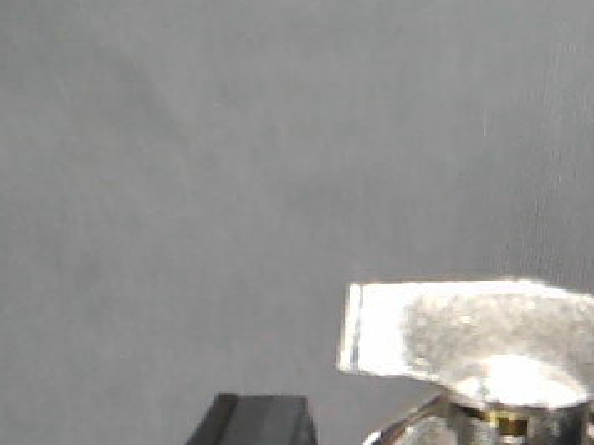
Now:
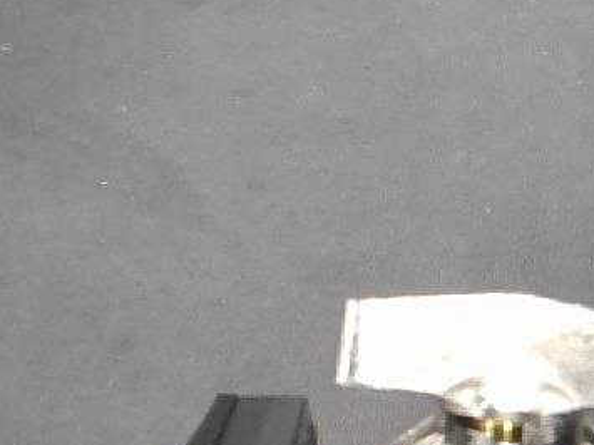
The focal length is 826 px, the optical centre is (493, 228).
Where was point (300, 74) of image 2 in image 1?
out of view
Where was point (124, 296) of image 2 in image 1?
[87, 219]
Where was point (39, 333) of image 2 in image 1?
out of view
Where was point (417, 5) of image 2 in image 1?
out of view
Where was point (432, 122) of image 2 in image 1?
[423, 23]
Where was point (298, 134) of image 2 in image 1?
[275, 36]
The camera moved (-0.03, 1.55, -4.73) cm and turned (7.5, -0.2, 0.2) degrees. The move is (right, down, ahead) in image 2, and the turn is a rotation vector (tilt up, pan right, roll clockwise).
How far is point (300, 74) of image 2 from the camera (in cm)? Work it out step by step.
In image 1: out of view, so can't triangulate
Depth by eye ≈ 66.9 cm
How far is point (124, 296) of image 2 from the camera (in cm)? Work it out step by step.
In image 1: (87, 219)
Lens distortion: small
Corrected for the turn = (87, 219) rotated by (-7.5, 0.2, -0.2) degrees = (88, 329)
Parallax in x = 88 − 124 = -36 px
Pixels from centre = 88 − 493 = -405 px
Depth = (focal length × move right − pixels from centre × move ahead) ÷ parallax = (826 × (-0.03) − (-405) × (-4.73)) ÷ (-36) = (-24.78 − 1915.65) ÷ (-36) = -1940.43 ÷ (-36) = 53.9 cm
